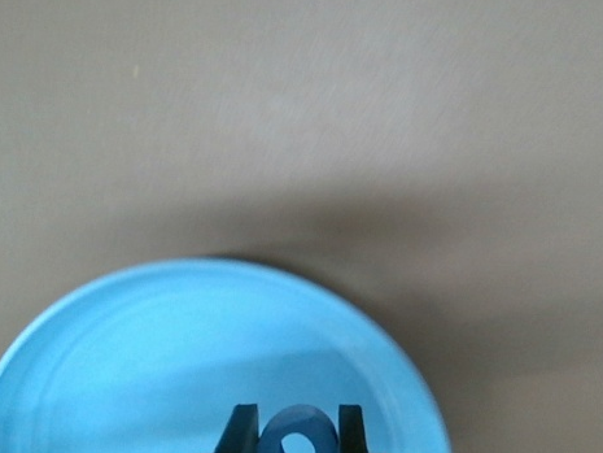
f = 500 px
| the blue plate near x=104, y=369 depth value | 217 mm |
| the spot at pixel x=101, y=358 camera distance | 216 mm |
| the spot at pixel x=177, y=278 observed depth | 199 mm |
| camera proximity the spot at pixel x=164, y=412 vs the spot at pixel x=345, y=434 | The spot at pixel x=345, y=434 |
| dist the blue plate near x=104, y=369 to the spot at pixel x=345, y=434 | 126 mm |
| the spot at pixel x=365, y=174 z distance from camera | 207 mm |
